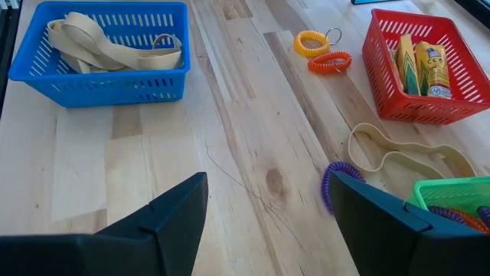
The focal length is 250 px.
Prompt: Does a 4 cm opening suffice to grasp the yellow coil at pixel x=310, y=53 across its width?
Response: No

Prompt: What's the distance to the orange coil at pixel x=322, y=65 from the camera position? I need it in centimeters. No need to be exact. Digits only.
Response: 33

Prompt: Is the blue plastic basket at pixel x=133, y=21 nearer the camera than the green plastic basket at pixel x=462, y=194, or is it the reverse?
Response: green plastic basket

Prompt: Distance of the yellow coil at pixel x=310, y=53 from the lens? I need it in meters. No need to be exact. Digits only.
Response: 0.35

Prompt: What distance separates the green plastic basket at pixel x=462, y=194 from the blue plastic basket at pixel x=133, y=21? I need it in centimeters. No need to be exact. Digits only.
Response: 39

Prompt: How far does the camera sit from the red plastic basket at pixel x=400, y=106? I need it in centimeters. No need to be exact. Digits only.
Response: 27

